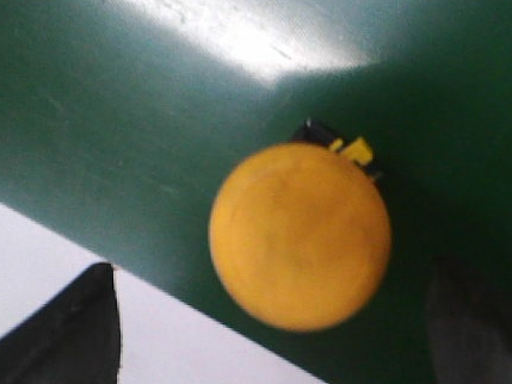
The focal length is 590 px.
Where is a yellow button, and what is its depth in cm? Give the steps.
Location: (301, 239)
Opposite edges: (233, 171), (364, 302)
Size in the image = √((364 - 233)² + (302 - 171)²) = 185 px
True size ≈ 4.1 cm
Distance from the camera = focal length · true size / size in the image = 590 · 4.1 / 185 = 13.1 cm
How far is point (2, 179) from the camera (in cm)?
20.6
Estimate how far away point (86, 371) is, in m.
0.096
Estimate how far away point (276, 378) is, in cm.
27.5
